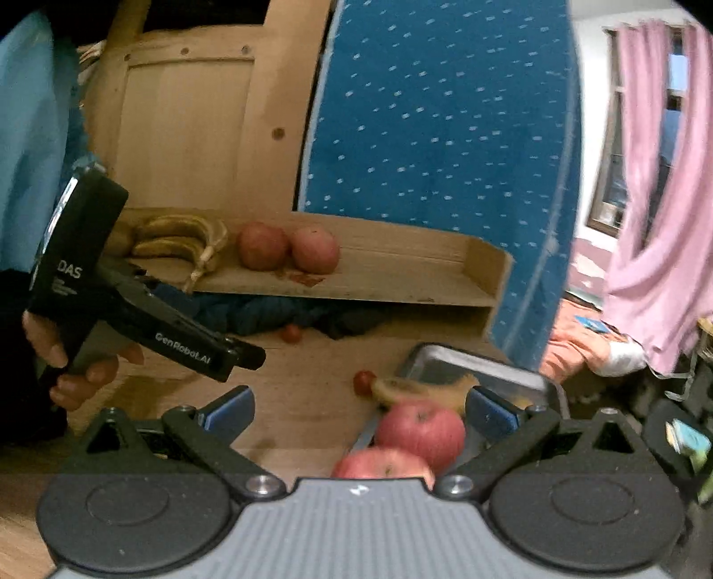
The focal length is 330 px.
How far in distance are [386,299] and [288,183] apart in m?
0.212

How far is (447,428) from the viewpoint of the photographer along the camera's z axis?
8.81 inches

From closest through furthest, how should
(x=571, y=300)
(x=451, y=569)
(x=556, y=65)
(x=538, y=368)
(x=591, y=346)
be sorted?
(x=451, y=569), (x=556, y=65), (x=538, y=368), (x=591, y=346), (x=571, y=300)

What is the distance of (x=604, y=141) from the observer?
1.934 m

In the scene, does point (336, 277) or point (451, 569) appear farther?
point (336, 277)

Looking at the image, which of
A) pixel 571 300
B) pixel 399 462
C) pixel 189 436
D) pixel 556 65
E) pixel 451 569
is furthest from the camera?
pixel 571 300

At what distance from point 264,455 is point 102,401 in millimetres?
170

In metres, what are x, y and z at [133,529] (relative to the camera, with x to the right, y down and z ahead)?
(-0.037, 0.036, 0.035)

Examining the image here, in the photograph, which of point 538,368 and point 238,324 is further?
point 538,368

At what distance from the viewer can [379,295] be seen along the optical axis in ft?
1.351

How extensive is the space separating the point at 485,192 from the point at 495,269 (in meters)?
0.138

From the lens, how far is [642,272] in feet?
4.941

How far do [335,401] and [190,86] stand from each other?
17.97 inches

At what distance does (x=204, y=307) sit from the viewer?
36.5 centimetres

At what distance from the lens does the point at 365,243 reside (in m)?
0.486

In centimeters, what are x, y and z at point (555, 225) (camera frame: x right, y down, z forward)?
(34.2, -14.7, 48.9)

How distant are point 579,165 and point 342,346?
513 mm

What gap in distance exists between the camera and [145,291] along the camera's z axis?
18.4cm

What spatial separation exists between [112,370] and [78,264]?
0.093 metres

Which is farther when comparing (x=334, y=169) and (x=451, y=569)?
(x=334, y=169)

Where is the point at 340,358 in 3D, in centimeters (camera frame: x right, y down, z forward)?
(-2.2, 5.7, 38.2)

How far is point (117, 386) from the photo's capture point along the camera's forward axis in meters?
0.256

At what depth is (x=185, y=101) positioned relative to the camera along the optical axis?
349 mm
